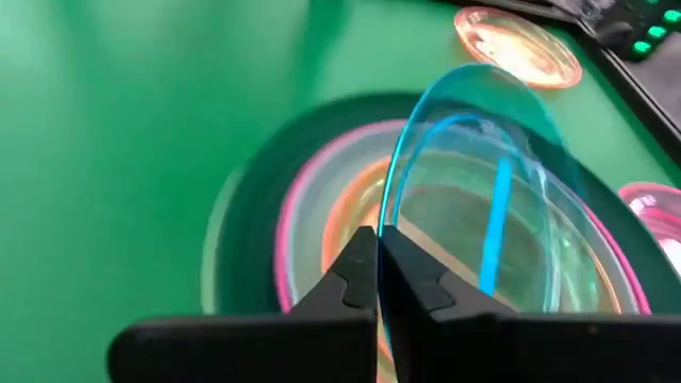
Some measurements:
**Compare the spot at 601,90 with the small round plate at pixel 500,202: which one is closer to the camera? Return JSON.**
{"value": "small round plate at pixel 500,202"}

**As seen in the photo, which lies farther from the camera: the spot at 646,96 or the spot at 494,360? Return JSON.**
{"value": "spot at 646,96"}

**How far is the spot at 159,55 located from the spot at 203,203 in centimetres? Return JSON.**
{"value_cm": 15.6}

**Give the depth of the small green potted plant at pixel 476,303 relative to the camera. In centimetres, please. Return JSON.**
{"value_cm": null}

